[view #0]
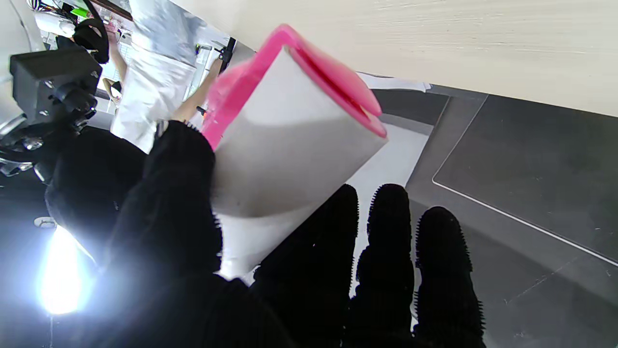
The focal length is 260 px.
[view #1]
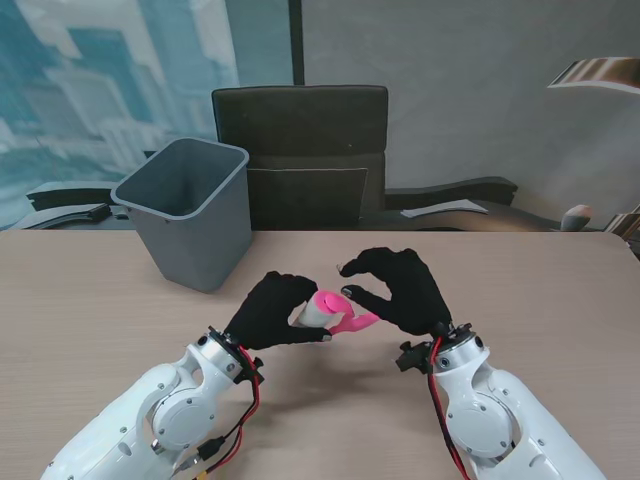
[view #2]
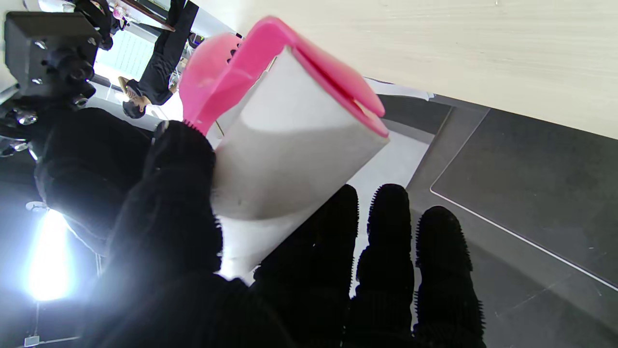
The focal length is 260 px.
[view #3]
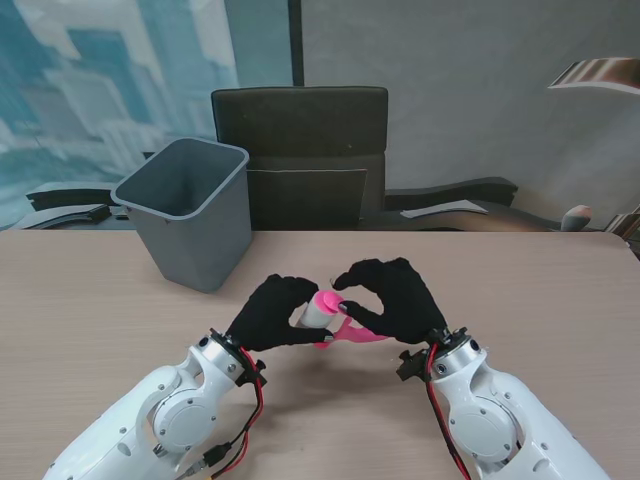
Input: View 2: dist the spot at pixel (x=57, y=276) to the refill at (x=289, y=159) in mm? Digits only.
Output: 3523
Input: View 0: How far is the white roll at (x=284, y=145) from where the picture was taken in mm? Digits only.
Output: 88
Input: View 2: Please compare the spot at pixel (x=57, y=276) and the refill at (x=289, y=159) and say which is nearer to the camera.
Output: refill at (x=289, y=159)
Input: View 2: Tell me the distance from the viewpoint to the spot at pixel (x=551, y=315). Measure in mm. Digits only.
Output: 331
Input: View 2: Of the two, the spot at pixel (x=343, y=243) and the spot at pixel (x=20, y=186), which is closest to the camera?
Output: spot at pixel (x=343, y=243)
